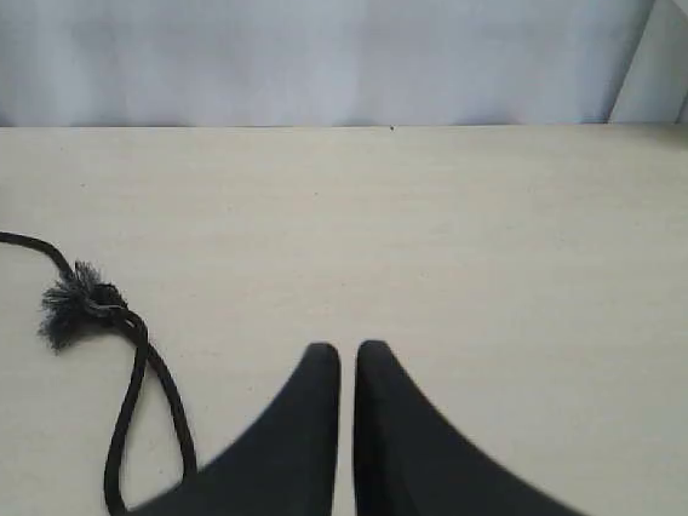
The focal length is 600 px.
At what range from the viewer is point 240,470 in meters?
0.069

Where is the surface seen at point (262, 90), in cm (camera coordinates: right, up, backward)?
(-8.9, 18.3, -64.6)

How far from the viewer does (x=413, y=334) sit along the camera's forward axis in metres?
0.420

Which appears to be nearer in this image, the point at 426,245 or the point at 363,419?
the point at 363,419

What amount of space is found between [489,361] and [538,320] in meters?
0.061

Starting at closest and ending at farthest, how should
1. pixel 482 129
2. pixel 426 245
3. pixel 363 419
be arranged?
pixel 363 419 < pixel 426 245 < pixel 482 129

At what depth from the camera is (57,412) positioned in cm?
35.2

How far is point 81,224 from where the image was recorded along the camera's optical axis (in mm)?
506

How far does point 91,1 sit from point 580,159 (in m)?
0.527

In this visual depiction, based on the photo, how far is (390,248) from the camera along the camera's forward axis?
50.3 centimetres

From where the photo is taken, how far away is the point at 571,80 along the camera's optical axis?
66.6 cm

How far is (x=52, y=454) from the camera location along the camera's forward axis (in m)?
0.329

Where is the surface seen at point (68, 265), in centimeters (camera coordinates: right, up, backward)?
(-21.1, -0.6, -45.6)

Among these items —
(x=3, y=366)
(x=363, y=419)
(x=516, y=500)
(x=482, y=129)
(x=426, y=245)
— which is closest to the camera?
(x=516, y=500)

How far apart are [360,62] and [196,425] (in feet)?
1.405

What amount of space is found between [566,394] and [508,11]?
40.5 centimetres

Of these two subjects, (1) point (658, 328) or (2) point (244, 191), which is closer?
(1) point (658, 328)

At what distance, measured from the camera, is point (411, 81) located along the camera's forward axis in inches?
25.64

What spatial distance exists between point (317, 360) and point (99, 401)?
0.981 feet

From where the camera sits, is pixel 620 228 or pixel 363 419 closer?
pixel 363 419

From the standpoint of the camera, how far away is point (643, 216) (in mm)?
563

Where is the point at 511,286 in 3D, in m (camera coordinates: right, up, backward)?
(0.131, -0.022, -0.470)

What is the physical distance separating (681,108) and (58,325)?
0.696 metres
